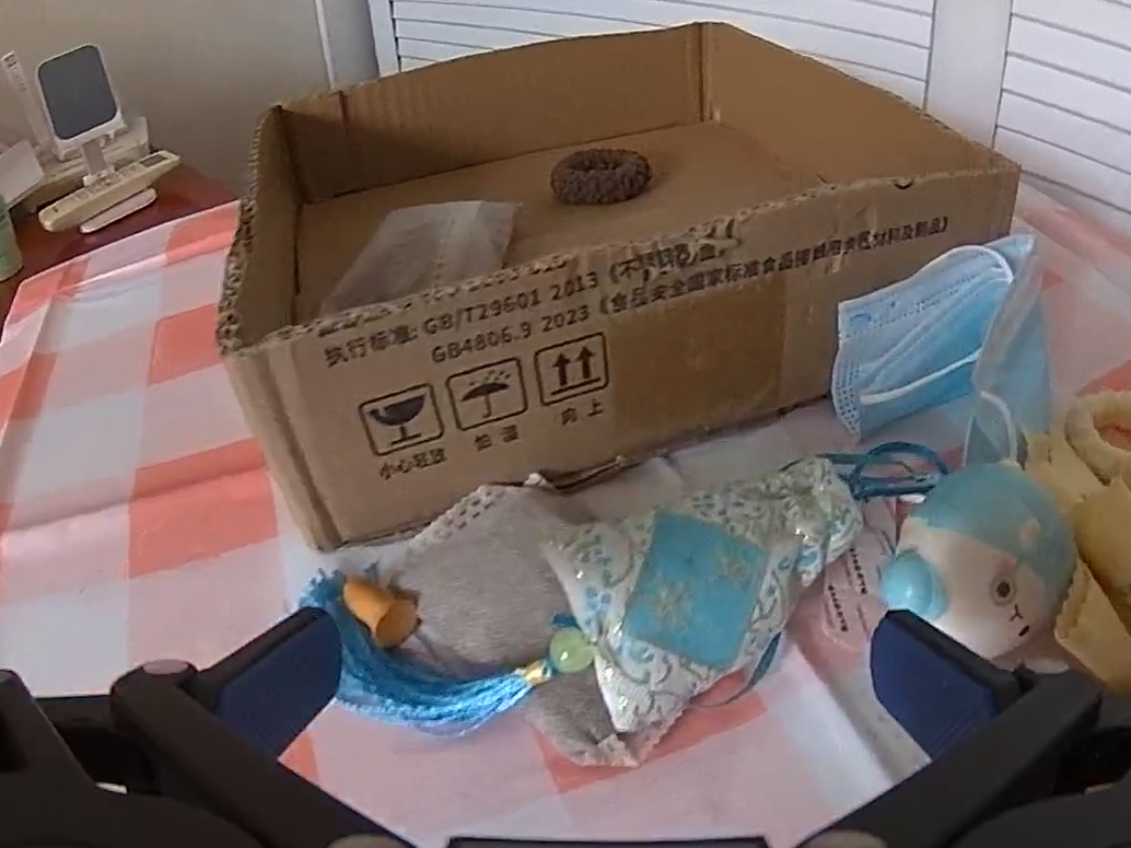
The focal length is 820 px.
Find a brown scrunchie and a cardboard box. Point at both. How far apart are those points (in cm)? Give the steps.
Brown scrunchie: pixel (594, 174), depth: about 36.0 cm
Cardboard box: pixel (661, 317), depth: about 22.3 cm
Offset across the image: about 8.7 cm
Depth offset = 36.0 - 22.3 = 13.7 cm
Total distance = sqrt(offset across the image^2 + depth offset^2) = sqrt(8.7^2 + 13.7^2) = 16.2 cm
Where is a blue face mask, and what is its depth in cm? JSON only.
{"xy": [910, 337], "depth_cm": 24.3}
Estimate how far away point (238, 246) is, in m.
0.226
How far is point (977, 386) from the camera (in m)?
0.205
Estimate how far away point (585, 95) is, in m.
0.423
